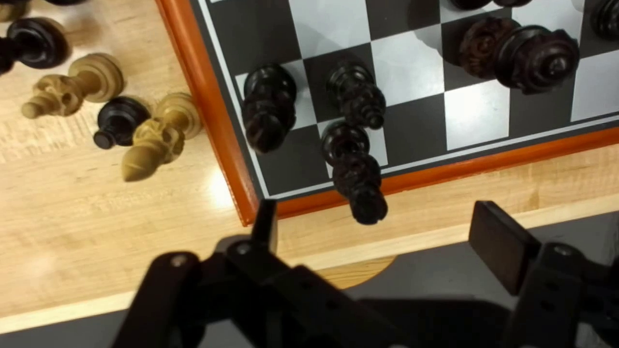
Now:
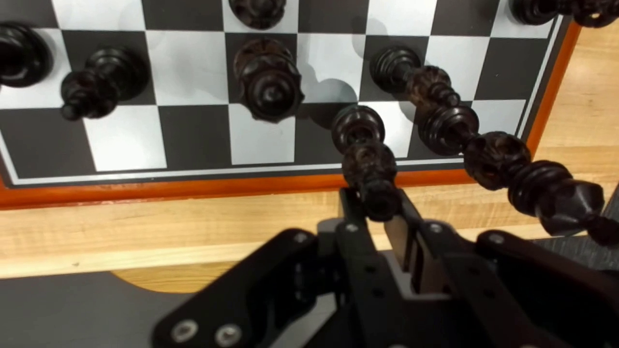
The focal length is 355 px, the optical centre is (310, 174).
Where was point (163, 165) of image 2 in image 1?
[385, 162]
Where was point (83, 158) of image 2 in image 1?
[318, 168]
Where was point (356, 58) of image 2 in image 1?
[576, 14]
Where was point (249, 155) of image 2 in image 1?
[464, 138]
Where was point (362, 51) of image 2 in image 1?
[582, 5]
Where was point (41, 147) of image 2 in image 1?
[286, 165]
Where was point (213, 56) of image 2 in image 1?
[430, 49]
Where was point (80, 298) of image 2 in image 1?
hidden
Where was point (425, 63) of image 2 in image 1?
out of view
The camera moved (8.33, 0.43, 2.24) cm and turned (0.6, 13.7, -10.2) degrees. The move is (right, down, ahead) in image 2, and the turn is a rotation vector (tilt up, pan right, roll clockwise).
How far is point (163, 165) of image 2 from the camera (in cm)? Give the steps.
Same point in image 1: (385, 162)
Lens distortion: small
Corrected for the turn = (385, 162) rotated by (-0.6, -13.7, 10.2) degrees = (300, 172)
Disparity in x = 300 - 163 = 137 px
Pixels from centre = 300 - 310 = -10 px
Depth = (focal length * move right - pixels from centre * move ahead) / disparity = (355 * 8.33 - (-10) * 2.24) / 137 = (2957.15 - (-22.4)) / 137 = 2979.55 / 137 = 21.7 cm
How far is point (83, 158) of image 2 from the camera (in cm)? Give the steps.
Same point in image 1: (318, 168)
Lens distortion: small
Corrected for the turn = (318, 168) rotated by (-0.6, -13.7, 10.2) degrees = (233, 165)
Disparity in x = 233 - 83 = 150 px
Pixels from centre = 233 - 310 = -77 px
Depth = (focal length * move right - pixels from centre * move ahead) / disparity = (355 * 8.33 - (-77) * 2.24) / 150 = (2957.15 - (-172.48)) / 150 = 3129.63 / 150 = 20.9 cm
